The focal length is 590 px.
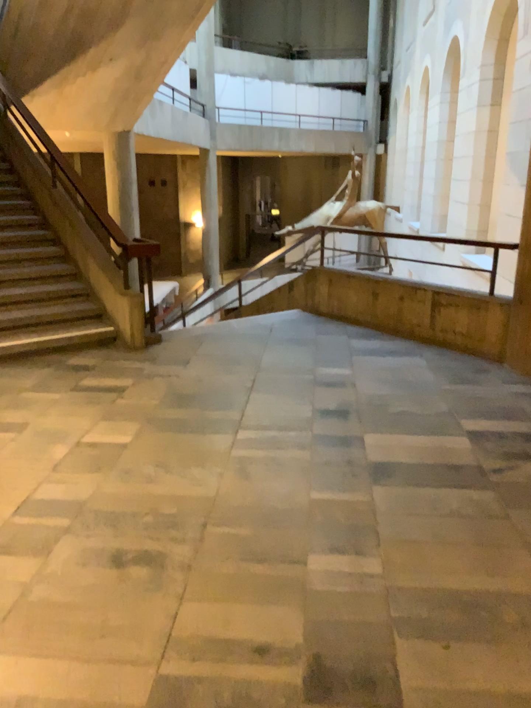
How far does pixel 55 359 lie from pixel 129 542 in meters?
2.66

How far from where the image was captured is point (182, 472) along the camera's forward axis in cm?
308

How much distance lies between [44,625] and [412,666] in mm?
1243

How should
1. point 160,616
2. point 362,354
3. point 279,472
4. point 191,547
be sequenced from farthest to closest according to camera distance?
point 362,354 > point 279,472 > point 191,547 > point 160,616

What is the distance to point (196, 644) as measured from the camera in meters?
1.96

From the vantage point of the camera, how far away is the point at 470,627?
6.71 feet

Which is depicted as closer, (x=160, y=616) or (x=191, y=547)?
(x=160, y=616)

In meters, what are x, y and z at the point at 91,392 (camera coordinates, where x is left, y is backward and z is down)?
(1.22, -4.18, 0.33)

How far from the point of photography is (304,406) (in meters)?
3.94

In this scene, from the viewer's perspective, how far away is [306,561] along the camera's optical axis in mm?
2377

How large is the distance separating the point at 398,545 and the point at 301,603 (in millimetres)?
560

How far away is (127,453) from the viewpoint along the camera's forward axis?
10.8 ft

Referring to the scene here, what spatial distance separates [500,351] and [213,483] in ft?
9.60

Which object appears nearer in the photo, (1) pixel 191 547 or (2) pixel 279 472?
(1) pixel 191 547

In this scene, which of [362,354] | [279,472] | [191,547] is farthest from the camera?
[362,354]

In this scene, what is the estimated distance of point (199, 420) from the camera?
374 centimetres

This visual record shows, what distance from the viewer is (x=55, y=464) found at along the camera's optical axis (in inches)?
125

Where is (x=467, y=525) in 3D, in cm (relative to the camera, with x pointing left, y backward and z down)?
(-90, -264, 80)

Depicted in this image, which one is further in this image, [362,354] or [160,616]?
[362,354]

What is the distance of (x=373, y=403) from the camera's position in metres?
3.97

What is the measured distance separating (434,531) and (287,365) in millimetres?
2260

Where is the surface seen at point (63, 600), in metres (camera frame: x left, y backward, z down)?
(0.73, -2.17, 0.93)

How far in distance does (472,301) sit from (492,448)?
1959mm
